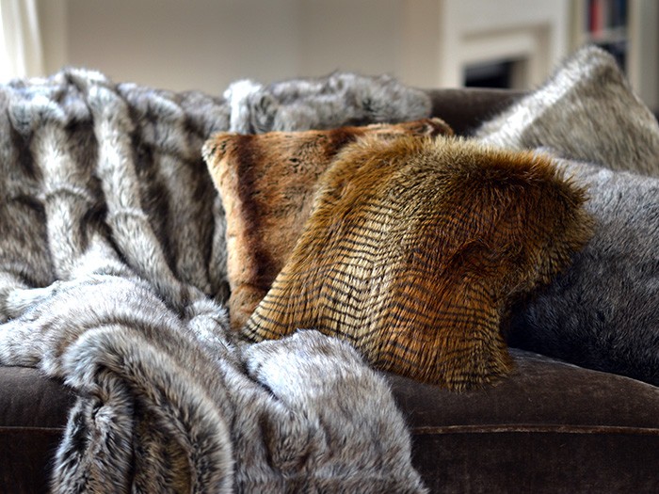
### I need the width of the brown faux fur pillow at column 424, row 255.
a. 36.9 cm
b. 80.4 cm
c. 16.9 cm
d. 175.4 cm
a

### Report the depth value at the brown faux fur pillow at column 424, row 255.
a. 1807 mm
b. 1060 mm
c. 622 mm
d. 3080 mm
a

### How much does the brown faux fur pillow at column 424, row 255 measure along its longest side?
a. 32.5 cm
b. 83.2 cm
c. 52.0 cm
c

